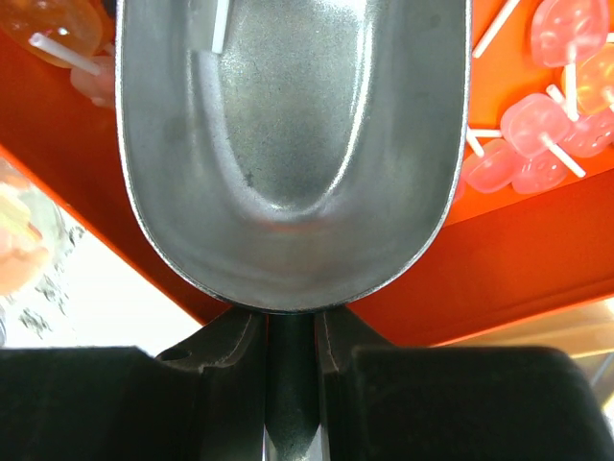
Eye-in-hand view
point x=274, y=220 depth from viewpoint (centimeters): 11.8
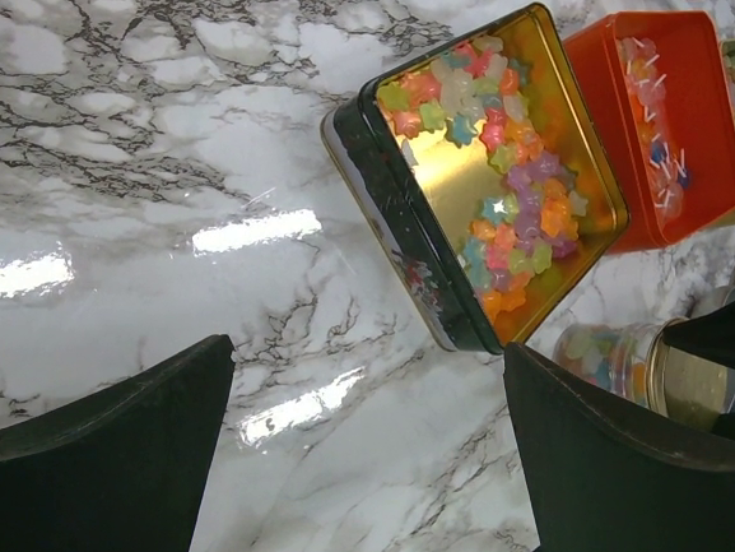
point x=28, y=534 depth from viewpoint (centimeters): 6.7
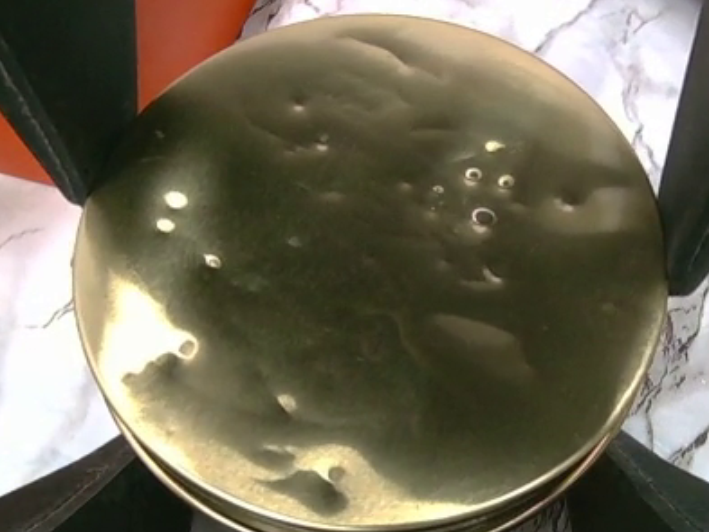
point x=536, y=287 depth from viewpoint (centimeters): 9.1
